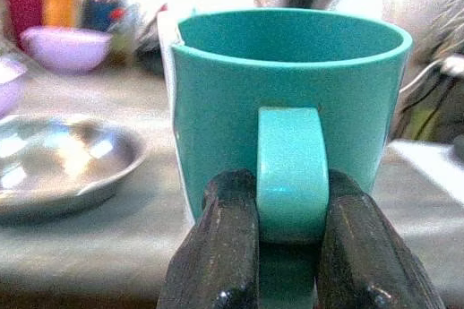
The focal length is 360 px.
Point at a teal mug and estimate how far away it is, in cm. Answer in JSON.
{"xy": [285, 92], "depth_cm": 8.6}
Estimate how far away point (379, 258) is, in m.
0.060
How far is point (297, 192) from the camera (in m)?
0.071
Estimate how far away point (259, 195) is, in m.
0.072
